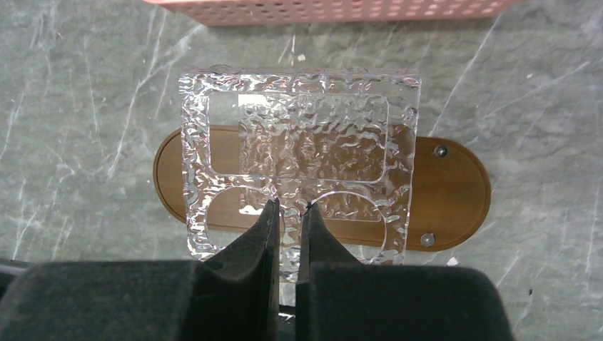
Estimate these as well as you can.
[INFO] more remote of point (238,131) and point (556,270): point (556,270)
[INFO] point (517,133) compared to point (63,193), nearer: point (517,133)
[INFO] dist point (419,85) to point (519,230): 23.8 centimeters
